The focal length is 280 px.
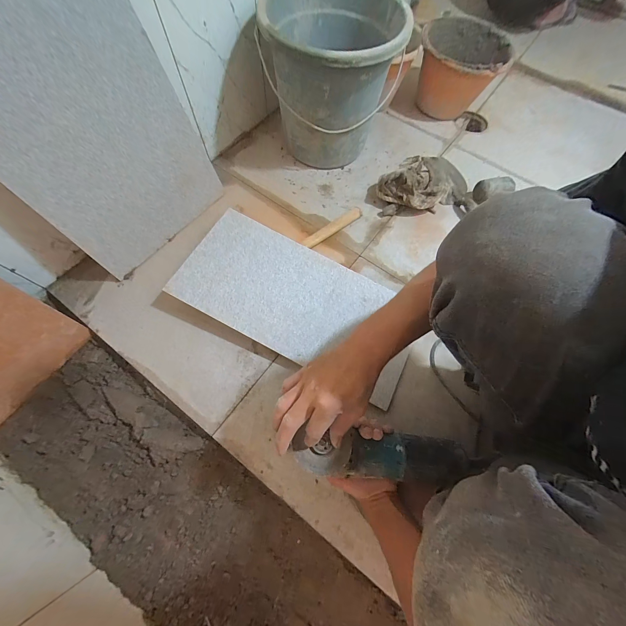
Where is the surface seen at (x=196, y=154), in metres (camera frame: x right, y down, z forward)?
(-0.263, -0.358, 0.633)

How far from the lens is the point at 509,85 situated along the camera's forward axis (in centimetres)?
92.0

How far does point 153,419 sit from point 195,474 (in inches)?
5.16

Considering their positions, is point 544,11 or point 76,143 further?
point 544,11

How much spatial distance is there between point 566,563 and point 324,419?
232 mm

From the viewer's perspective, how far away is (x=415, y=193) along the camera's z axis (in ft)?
2.293

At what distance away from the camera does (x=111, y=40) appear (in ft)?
1.418

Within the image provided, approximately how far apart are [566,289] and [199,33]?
80.0 cm

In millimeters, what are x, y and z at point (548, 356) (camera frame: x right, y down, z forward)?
(179, 33, 212)

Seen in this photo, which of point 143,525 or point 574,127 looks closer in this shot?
point 143,525

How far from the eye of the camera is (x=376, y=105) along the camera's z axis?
25.19 inches

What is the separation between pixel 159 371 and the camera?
1.805 feet

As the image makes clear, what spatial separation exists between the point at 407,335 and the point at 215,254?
0.436 m

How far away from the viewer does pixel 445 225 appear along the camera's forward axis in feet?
2.400

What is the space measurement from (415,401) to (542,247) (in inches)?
17.10

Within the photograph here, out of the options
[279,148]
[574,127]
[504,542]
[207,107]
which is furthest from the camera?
[574,127]

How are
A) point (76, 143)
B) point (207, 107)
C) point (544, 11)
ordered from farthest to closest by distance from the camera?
point (544, 11)
point (207, 107)
point (76, 143)

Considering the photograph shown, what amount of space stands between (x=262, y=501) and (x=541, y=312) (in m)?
0.519

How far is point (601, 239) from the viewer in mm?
183

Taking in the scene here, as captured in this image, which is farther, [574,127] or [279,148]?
[574,127]

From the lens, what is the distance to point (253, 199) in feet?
2.412

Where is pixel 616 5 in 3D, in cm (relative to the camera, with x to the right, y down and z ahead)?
(117.2, -118.6, 107.8)

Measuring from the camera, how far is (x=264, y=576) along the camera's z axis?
46.9 centimetres
